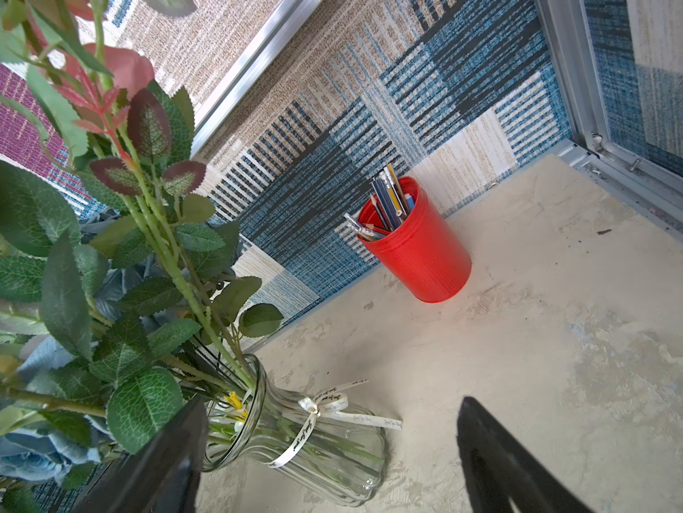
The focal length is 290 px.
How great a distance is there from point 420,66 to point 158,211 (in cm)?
38.9

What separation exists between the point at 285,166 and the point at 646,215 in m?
0.479

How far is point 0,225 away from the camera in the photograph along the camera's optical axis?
16.0 cm

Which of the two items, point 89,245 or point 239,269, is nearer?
point 89,245

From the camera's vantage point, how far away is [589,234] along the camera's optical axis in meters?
0.351

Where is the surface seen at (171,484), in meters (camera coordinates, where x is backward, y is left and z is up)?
(-0.078, 0.046, -0.057)

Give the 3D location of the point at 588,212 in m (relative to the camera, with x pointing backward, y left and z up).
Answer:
(-0.364, -0.314, 0.052)

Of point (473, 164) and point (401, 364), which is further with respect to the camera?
point (473, 164)

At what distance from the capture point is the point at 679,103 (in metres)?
0.302

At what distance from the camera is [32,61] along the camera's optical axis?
13.5cm

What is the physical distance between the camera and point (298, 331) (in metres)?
0.645

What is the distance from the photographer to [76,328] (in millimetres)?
160

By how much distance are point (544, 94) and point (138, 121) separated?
0.522m

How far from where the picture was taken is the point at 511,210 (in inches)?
17.35

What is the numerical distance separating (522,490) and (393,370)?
0.385m

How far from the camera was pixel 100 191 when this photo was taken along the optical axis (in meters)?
0.176

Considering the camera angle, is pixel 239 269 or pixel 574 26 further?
pixel 239 269

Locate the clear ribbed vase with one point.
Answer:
(328, 453)
